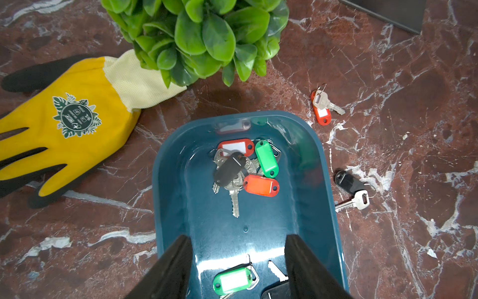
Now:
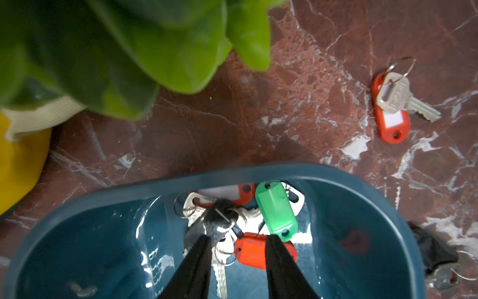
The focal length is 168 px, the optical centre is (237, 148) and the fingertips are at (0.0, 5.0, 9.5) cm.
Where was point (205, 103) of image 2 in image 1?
[226, 101]
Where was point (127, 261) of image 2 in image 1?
[180, 188]
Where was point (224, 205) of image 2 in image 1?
[238, 155]
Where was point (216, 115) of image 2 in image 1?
[232, 108]
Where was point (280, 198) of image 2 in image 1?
[269, 151]
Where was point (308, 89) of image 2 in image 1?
[279, 97]
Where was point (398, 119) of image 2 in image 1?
[325, 113]
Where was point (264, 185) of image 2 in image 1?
[259, 143]
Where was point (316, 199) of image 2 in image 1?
[287, 152]
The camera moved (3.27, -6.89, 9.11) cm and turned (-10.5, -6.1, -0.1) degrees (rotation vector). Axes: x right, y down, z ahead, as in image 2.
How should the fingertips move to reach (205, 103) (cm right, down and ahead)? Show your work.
Same point in image 1: (226, 101)
Lens distortion: small
Corrected for the turn = (226, 101) rotated by (10.5, 6.1, 0.1) degrees = (244, 66)
Disparity in x = 244 - 205 = 39 px
Pixels from centre = 244 - 237 = 7 px
Depth = (focal length × move right - pixels from centre × move ahead) / disparity = (168 × 3.27 - 7 × 9.11) / 39 = (549.36 - 63.77) / 39 = 485.59 / 39 = 12.5 cm
Right of the camera = (x - centre x) × depth / focal length = (205 - 237) × 12.5 / 168 = -2.4 cm
Down from the camera = (y - centre y) × depth / focal length = (103 - 148) × 12.5 / 168 = -3.3 cm
Offset = (right, down, depth) - fingertips = (-2.4, -3.3, 12.5) - (0.0, 5.0, 9.5) = (-2.4, -8.3, 3.0) cm
Would closing now pinch that exact spot? no
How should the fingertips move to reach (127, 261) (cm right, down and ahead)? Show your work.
Same point in image 1: (180, 188)
Lens distortion: small
Corrected for the turn = (180, 188) rotated by (10.5, 6.1, 0.1) degrees = (200, 156)
Disparity in y = 156 - 261 = -105 px
Pixels from centre = 156 - 148 = 8 px
Depth = (focal length × move down - pixels from centre × move ahead) / disparity = (168 × (-6.89) - 8 × 9.11) / (-105) = (-1157.52 - 72.88) / (-105) = -1230.4 / (-105) = 11.7 cm
Right of the camera ≈ -7.7 cm
Down from the camera ≈ 7.4 cm
Offset = (right, down, depth) - fingertips = (-7.7, 7.4, 11.7) - (0.0, 5.0, 9.5) = (-7.7, 2.4, 2.2) cm
Would closing now pinch that exact spot? no
